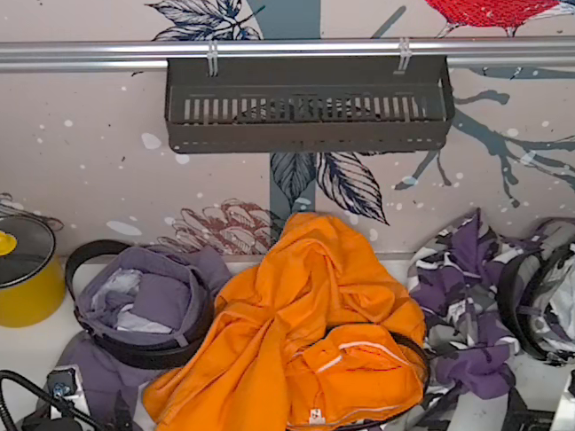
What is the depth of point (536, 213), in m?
1.203
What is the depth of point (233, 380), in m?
1.000
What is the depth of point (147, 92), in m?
1.017
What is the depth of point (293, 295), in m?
1.065
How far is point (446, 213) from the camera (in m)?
1.203
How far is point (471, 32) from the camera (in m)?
0.952
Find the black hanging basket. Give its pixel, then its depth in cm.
(238, 105), 108.2 cm
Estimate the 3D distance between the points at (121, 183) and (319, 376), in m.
0.490
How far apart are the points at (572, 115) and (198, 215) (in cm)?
66.2
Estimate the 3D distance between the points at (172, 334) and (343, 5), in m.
0.550
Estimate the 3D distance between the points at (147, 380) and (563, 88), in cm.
80.7
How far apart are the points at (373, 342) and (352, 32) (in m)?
0.474
